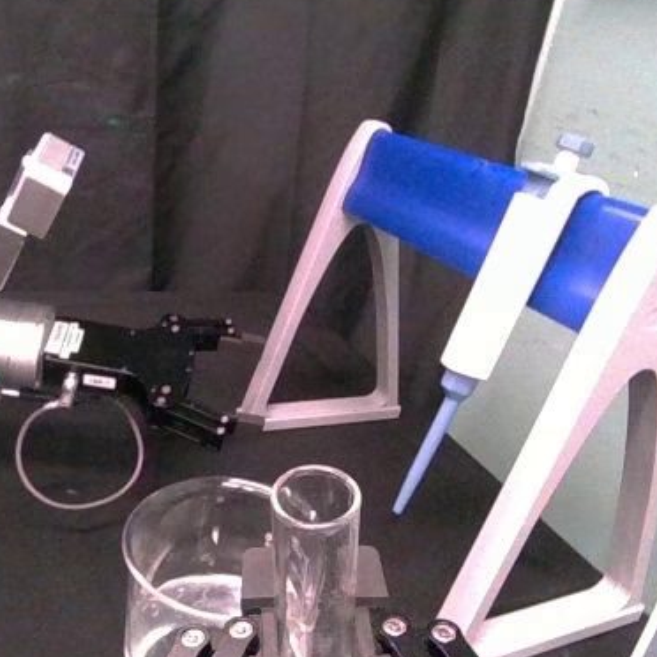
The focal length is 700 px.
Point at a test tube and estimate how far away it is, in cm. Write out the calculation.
Pixel: (317, 500)
Endpoints: (276, 587), (355, 587)
Apparent span = 355 - 276 = 79 px
Real span: about 1.6 cm
Distance = focal length * real span / apparent span = 700 * 1.6 / 79 = 14.2 cm
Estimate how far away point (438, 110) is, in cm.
92.7
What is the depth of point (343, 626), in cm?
13.9
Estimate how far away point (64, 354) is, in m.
0.453
